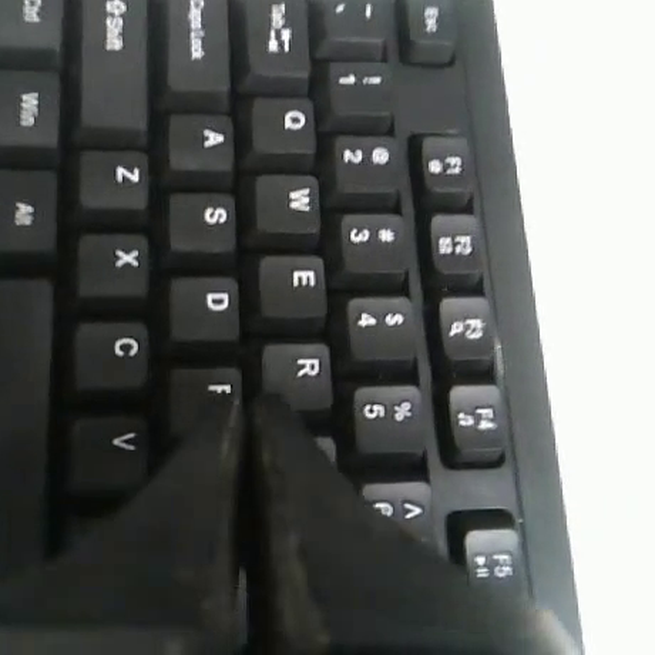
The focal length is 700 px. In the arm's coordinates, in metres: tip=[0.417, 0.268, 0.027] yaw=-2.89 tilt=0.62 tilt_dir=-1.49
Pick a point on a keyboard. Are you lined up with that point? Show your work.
Keyboard: pixel (184, 192)
Spot straight below the gripper: (230, 478)
Error right in the picture ≈ -0.011 m
Error up in the picture ≈ 0.061 m
Picture right, in the arm's axes = (cos(yaw), sin(yaw)) = (cos(-2.89), sin(-2.89)) = (-0.969, -0.249)
Picture up, in the arm's axes = (-sin(yaw), cos(yaw)) = (0.249, -0.969)
Move = error right * picture right + error up * picture up = -0.011 * (-0.969, -0.249) + 0.061 * (0.249, -0.969) = (0.026, -0.056) m
New position = tip + move = (0.417, 0.268) + (0.026, -0.056) = (0.443, 0.212) m
Length of the move = sqrt(0.026^2 + (-0.056)^2) = 0.062 m
Lined up (within 0.02 m)? 0.062 >= 0.02, so no
